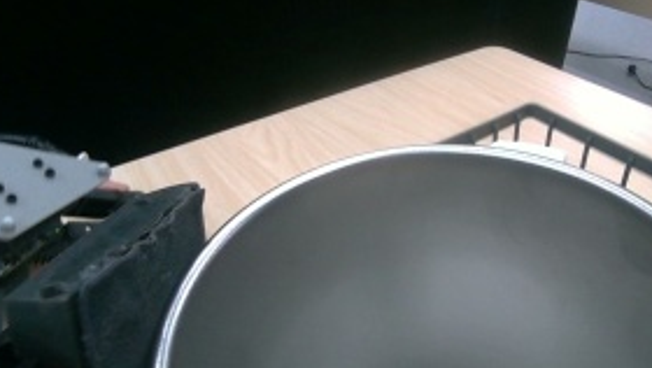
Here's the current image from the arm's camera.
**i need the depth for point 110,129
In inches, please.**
35.5 inches

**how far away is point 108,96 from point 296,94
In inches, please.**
14.3 inches

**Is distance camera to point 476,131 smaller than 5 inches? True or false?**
false

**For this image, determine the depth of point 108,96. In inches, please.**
34.5 inches

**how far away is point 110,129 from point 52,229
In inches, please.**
25.7 inches

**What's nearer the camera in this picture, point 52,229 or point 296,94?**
point 52,229

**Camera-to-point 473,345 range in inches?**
3.9 inches

